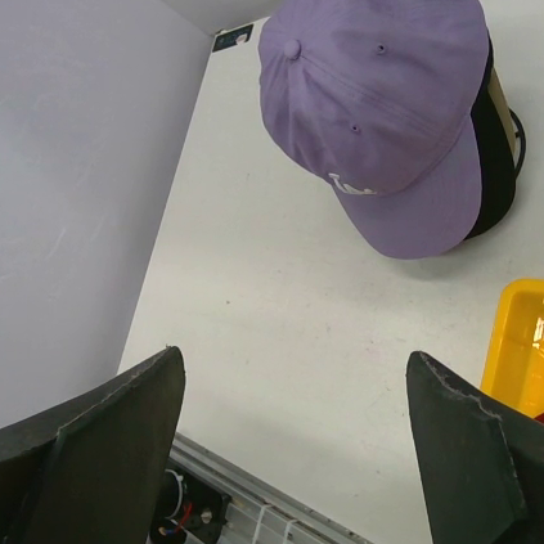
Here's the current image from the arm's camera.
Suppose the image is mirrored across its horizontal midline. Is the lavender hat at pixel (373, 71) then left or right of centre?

right

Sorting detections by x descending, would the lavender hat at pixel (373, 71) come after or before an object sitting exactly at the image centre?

before

